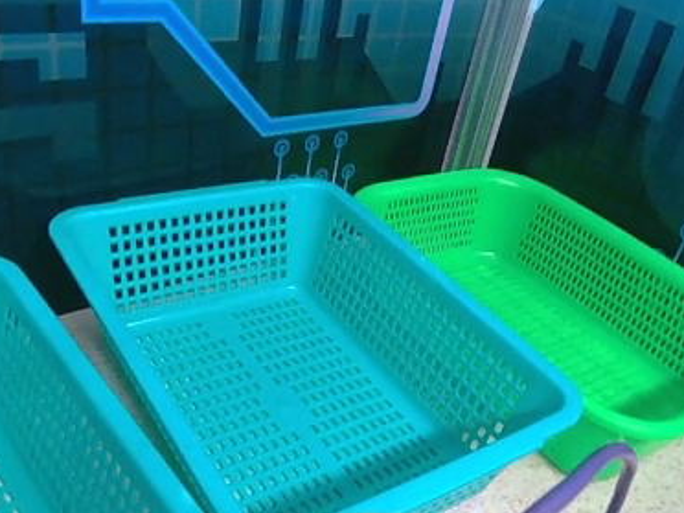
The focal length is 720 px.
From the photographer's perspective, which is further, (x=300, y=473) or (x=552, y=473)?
(x=552, y=473)

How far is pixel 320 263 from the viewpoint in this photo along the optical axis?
0.682 metres

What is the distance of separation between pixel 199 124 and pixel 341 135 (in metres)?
0.166

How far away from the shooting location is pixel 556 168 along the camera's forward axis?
2.596 ft

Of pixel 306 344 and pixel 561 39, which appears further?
pixel 561 39

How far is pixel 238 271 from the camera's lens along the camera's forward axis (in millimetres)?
666

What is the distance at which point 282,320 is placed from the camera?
659 millimetres

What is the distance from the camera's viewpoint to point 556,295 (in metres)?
0.773

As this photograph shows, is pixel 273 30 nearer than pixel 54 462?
No

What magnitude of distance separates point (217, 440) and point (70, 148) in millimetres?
249

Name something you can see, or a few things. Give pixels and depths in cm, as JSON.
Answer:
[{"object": "green basket", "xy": [591, 293], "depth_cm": 74.5}]

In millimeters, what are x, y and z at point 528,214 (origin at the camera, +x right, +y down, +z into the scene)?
(210, -47, 800)

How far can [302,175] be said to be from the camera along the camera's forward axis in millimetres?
729

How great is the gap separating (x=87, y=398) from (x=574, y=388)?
0.312 m

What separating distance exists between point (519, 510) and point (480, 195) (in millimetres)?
383

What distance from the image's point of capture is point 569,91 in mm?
758

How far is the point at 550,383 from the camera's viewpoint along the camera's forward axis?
1.586ft

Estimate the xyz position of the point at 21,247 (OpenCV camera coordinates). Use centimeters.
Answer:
(-25.2, -0.7, 57.2)
